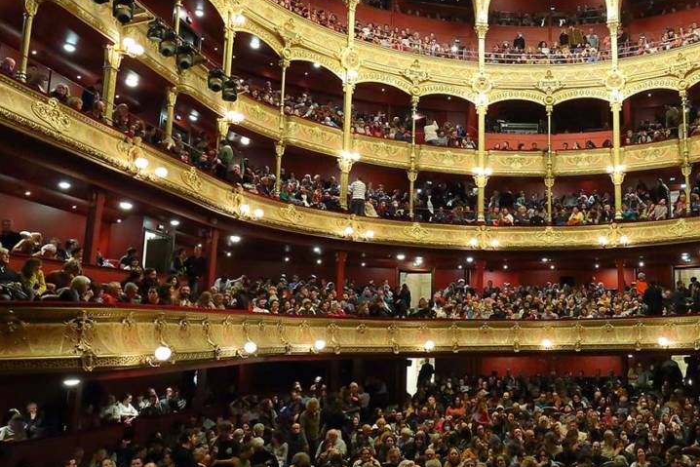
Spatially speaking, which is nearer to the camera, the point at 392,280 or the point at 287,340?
the point at 287,340

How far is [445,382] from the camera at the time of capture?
24.2 meters

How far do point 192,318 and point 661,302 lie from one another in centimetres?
1395

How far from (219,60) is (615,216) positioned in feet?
45.0

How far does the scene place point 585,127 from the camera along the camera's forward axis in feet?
98.8

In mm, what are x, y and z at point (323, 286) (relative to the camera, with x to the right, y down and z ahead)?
(-710, 1617, 26466)

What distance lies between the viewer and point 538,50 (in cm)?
2875

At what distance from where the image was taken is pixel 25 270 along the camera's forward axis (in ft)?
41.2

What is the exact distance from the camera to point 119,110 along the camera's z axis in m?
16.9

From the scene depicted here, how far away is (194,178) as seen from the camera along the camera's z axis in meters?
19.0

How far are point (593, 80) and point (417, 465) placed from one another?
19776 mm

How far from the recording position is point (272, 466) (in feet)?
42.5

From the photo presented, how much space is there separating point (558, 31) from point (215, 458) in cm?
2292

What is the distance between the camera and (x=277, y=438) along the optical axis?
1526 cm

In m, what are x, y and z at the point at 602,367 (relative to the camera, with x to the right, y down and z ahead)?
(8.49, 4.52, 25.98)

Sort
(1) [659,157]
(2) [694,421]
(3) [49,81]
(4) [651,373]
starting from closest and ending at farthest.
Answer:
(2) [694,421]
(3) [49,81]
(4) [651,373]
(1) [659,157]

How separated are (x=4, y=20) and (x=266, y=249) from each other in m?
10.3

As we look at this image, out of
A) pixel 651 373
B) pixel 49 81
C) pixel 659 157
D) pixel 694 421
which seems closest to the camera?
pixel 694 421

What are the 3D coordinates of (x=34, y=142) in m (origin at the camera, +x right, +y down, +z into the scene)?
(-5.00, -1.57, 14.05)

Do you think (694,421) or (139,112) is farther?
(139,112)

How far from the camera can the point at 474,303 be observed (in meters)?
24.7

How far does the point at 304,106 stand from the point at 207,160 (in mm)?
7133
